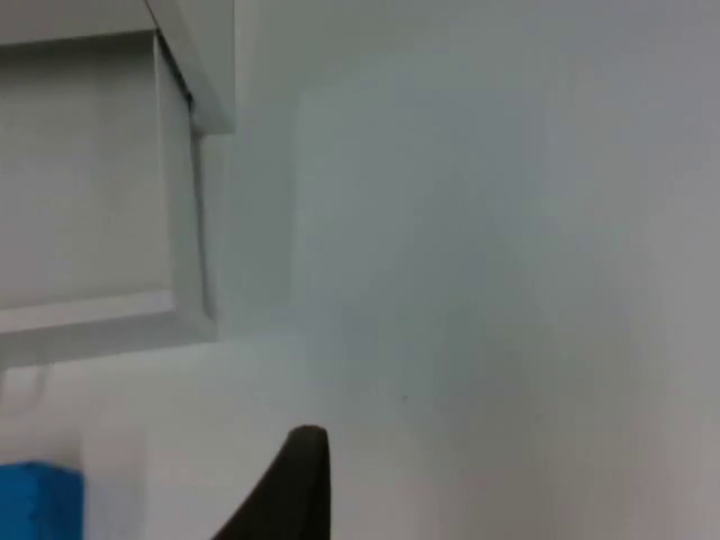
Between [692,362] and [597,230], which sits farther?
[597,230]

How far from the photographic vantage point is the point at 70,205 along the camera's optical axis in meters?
0.437

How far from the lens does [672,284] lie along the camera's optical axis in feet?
1.267

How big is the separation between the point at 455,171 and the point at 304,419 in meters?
0.177

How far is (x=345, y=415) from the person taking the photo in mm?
371

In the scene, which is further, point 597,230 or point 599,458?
point 597,230

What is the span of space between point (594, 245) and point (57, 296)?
31.7cm

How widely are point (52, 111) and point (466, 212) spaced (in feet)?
0.884

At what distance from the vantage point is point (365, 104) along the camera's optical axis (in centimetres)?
45.1

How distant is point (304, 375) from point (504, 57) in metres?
0.250

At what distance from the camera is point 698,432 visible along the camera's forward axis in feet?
1.160

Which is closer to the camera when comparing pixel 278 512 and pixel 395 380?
pixel 278 512

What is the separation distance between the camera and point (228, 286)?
1.334 feet

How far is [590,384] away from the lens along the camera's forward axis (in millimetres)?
368

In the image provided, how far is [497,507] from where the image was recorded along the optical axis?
347mm

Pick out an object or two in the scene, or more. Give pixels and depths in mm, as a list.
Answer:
- blue block (39, 500): 332 mm

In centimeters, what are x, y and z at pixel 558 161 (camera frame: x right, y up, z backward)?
(12.3, 7.9, -42.3)

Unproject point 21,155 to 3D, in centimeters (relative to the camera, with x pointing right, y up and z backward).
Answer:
(-22.0, 8.8, -45.2)
